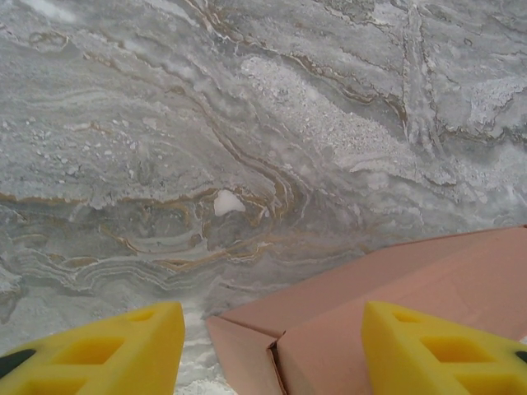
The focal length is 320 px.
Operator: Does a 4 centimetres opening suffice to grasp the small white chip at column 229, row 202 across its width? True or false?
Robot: true
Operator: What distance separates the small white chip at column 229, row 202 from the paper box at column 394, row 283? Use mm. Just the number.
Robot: 125
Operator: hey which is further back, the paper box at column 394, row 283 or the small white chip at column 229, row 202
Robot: small white chip
